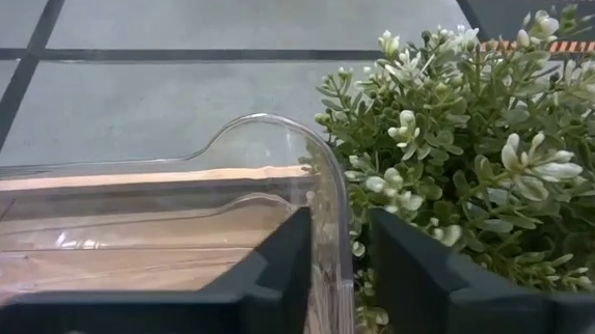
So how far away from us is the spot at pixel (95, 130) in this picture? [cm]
It's about 130.4 cm away.

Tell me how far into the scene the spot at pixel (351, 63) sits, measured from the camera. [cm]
The depth is 155.9 cm.

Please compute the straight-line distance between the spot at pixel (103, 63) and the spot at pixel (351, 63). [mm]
~1105 mm

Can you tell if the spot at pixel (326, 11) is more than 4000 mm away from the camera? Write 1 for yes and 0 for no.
0

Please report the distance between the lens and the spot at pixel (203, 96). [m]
Somewhere near 1.417 m.

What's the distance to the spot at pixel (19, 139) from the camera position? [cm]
The camera is 126.9 cm from the spot at pixel (19, 139).

